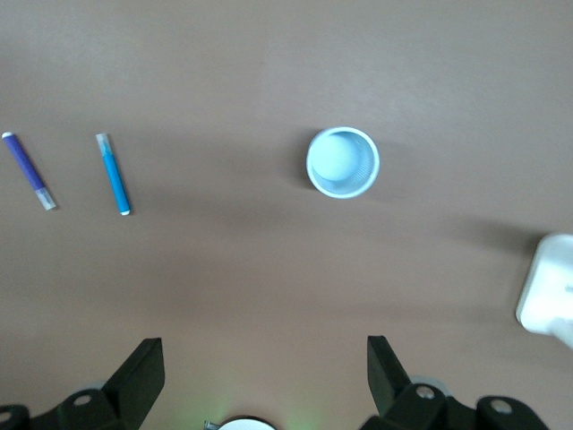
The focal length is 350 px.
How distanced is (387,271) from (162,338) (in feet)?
1.39

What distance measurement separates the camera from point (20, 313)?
64.3 cm

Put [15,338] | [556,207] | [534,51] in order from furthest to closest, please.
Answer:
[15,338] > [556,207] > [534,51]

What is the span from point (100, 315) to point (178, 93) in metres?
0.43

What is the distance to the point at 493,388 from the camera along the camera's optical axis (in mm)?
620

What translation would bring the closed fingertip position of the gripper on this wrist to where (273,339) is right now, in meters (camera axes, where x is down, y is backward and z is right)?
(0.161, -0.458, -0.017)

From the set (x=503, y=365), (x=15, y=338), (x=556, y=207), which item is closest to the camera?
(x=556, y=207)

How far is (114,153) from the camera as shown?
21.50 inches

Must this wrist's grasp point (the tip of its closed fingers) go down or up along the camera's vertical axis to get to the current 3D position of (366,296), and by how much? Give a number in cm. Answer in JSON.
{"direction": "down", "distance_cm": 7.5}

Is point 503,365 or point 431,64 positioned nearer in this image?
point 431,64

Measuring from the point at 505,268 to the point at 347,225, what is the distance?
266mm

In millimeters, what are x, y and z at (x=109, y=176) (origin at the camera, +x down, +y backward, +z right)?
(-63, -540, -280)

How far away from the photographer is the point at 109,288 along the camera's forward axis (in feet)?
2.02

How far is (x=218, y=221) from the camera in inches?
22.32

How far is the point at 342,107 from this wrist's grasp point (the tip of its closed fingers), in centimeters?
41.5

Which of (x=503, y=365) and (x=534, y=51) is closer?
(x=534, y=51)

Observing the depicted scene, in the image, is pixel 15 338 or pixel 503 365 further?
pixel 15 338

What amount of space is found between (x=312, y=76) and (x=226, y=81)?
0.12 m

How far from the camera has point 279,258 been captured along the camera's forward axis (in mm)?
578

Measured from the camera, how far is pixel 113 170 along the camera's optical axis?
1.765 feet

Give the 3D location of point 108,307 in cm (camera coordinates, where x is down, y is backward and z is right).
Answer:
(16.6, -62.7, -32.8)

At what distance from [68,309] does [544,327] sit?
831 mm

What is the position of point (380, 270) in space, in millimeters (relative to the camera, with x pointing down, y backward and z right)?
(89, -572, 152)

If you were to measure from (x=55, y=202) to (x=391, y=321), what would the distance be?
605mm

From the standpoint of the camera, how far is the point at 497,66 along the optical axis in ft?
1.56

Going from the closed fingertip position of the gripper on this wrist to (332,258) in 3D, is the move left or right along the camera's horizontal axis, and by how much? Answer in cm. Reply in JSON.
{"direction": "right", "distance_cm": 8.3}

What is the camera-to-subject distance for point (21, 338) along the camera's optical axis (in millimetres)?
659
